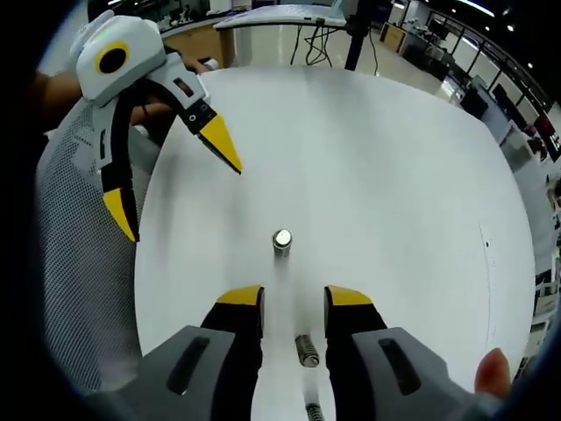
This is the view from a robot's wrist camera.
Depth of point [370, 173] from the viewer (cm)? 23.5
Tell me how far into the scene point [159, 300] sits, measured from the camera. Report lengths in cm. 15.5
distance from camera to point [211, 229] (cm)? 19.4
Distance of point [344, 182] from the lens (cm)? 22.6
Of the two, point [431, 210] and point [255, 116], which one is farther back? point [255, 116]
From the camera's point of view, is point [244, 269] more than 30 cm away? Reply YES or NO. NO
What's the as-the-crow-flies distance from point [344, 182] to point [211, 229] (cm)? 16.8
